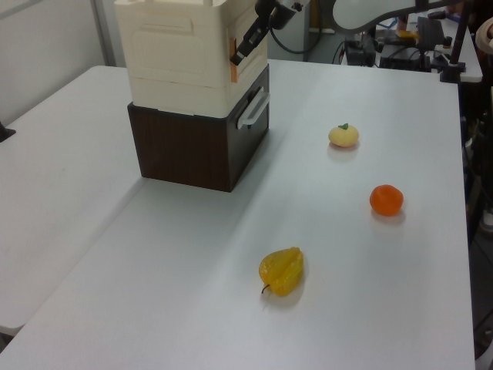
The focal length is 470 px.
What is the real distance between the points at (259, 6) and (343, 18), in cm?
20.3
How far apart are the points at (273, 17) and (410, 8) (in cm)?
26.3
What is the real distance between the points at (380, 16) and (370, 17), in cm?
1.8
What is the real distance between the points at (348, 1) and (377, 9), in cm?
5.1
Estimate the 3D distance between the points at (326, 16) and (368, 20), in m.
0.07
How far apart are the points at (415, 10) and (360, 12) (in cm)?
9.5
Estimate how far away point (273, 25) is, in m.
0.94
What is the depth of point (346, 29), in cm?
82.3
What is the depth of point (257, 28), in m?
0.95
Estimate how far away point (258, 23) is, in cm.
94.2
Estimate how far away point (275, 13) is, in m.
0.92
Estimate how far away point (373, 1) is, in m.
0.78
